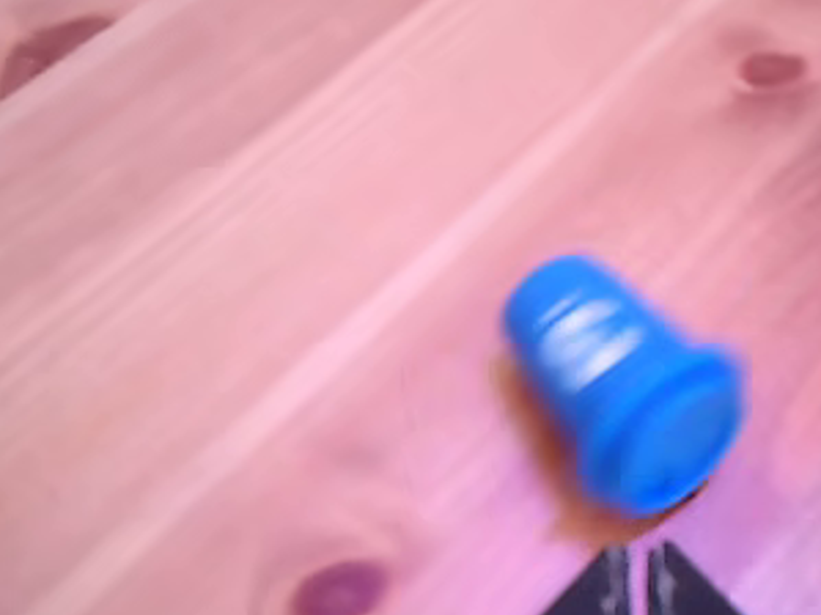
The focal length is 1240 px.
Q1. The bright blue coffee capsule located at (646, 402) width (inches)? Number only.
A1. 1.1

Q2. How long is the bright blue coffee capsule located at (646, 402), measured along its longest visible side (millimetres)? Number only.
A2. 48

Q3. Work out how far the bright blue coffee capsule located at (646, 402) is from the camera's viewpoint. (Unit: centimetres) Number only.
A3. 21.0

